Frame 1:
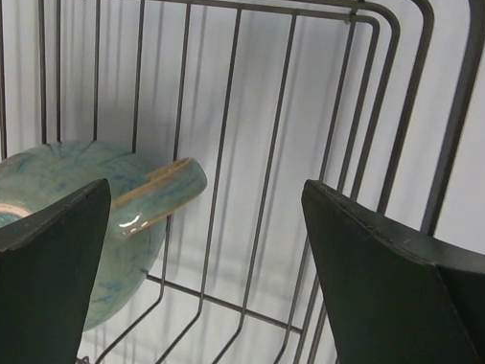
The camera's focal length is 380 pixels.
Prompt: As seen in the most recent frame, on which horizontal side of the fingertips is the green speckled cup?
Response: left

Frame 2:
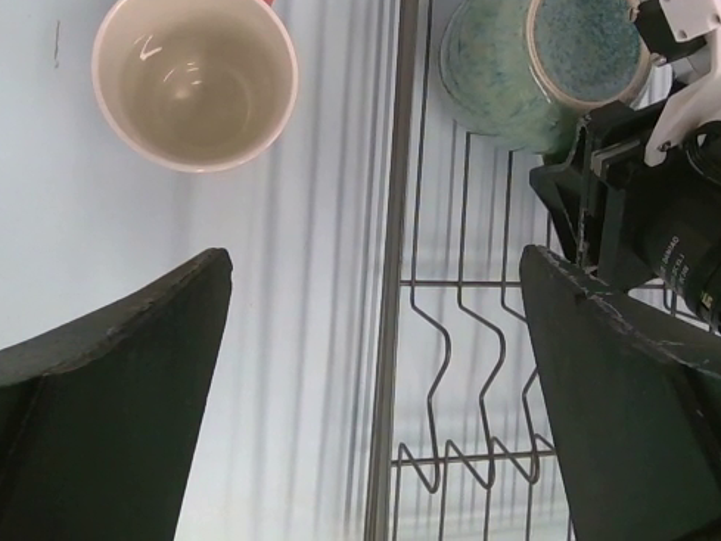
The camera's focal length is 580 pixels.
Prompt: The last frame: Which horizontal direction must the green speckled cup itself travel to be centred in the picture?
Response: left

